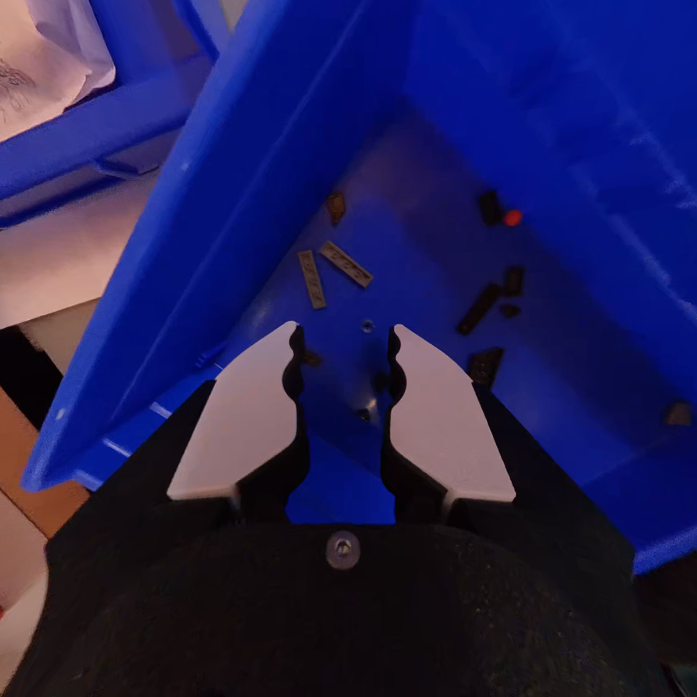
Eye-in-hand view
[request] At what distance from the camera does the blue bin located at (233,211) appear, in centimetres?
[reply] 8.8 cm
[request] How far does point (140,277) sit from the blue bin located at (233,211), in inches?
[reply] 1.3 in
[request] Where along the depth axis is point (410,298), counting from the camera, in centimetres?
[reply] 17.0 cm
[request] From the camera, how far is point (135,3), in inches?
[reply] 5.0 in
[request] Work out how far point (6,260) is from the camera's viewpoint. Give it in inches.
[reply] 6.9 in
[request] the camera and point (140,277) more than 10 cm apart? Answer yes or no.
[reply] no
